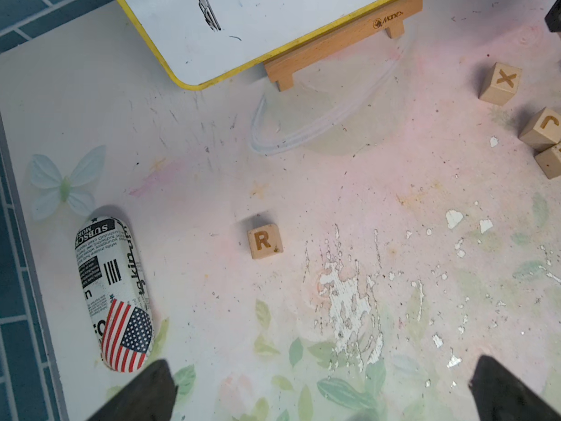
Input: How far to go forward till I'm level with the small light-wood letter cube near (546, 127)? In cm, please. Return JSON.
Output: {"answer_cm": 26.0}
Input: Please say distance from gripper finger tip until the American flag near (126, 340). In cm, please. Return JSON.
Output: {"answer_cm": 31.9}
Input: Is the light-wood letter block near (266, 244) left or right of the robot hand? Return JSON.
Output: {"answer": "left"}
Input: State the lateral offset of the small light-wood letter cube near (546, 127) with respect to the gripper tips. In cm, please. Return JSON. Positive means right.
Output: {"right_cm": 24.2}
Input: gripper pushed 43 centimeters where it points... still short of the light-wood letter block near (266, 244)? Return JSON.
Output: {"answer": false}
